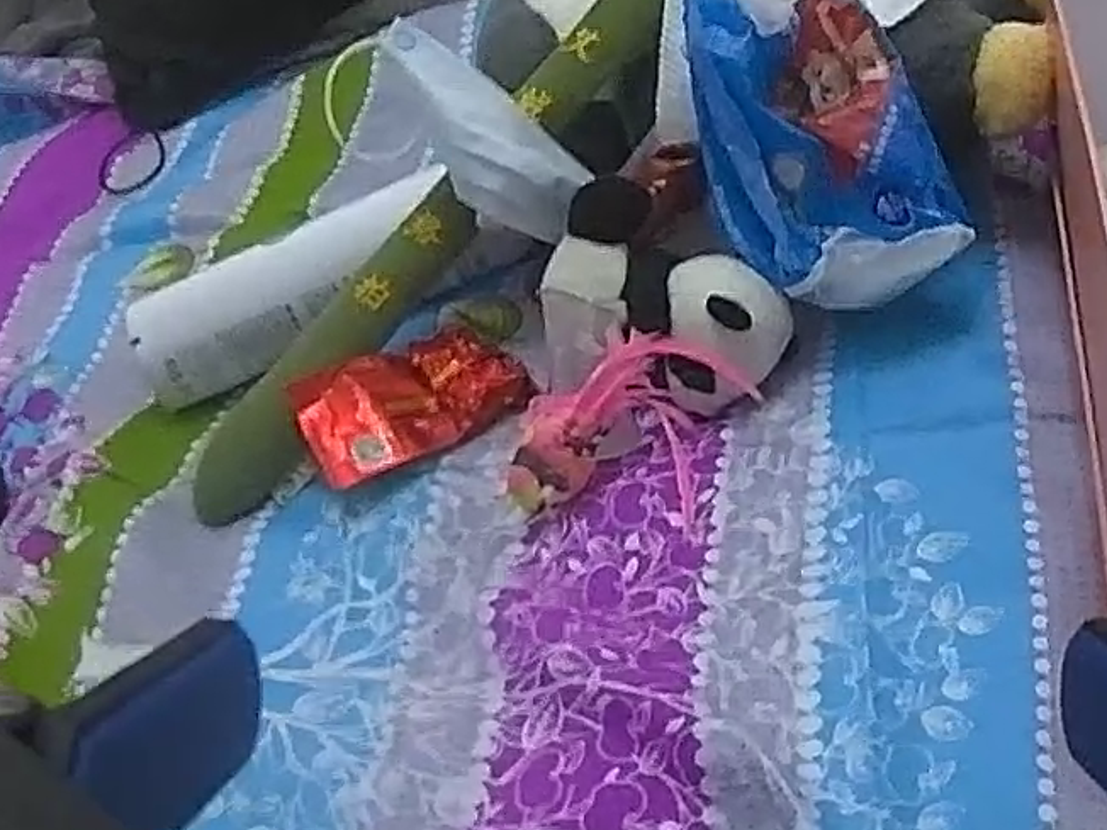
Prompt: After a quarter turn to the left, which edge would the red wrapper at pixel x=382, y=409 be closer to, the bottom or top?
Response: bottom

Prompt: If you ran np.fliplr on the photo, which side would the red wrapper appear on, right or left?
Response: right

